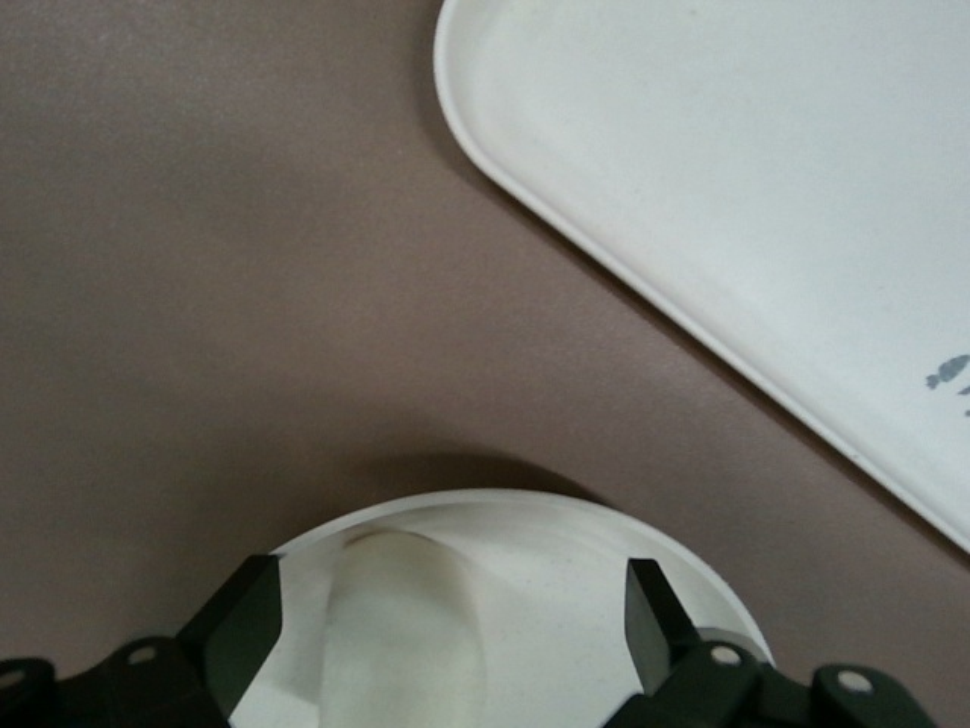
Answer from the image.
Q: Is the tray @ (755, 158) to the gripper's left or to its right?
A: right
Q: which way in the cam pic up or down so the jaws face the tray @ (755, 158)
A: up
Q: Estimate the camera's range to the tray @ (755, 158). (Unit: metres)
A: 0.165
